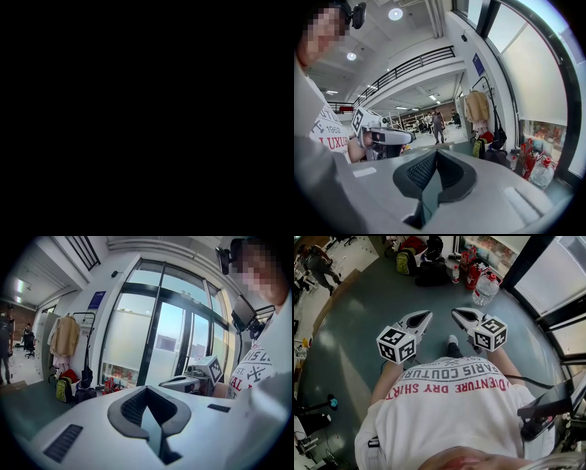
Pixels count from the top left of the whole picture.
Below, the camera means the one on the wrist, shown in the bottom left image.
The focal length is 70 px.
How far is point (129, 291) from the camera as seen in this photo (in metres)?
1.438

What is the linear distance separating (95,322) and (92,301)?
54.5cm

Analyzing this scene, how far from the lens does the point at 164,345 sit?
1480 mm

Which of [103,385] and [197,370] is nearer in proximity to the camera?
[197,370]

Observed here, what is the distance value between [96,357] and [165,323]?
1.680 metres

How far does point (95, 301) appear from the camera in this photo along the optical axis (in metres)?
1.075

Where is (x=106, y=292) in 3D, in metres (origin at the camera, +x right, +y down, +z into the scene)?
(-0.844, -1.287, 1.080)

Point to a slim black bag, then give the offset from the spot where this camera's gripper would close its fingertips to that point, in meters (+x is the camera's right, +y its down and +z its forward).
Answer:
[87,373], offset (-0.960, 0.279, 0.779)

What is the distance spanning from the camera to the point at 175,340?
1487 millimetres

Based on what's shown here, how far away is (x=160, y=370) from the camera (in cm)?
149.2

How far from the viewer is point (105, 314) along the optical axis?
47.39 inches

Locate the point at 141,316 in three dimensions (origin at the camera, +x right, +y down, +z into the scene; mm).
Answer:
(-109, -846, 1502)

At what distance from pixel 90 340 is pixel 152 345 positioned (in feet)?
4.062

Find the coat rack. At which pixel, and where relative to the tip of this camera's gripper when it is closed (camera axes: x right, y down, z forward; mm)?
[94, 315], offset (-875, -684, 804)

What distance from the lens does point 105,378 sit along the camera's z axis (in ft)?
5.412

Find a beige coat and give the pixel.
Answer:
(65, 335)

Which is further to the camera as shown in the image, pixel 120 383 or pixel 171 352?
pixel 120 383

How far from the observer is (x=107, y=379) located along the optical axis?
1.657 m

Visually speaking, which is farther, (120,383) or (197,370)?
(120,383)

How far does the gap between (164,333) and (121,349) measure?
102.1 cm
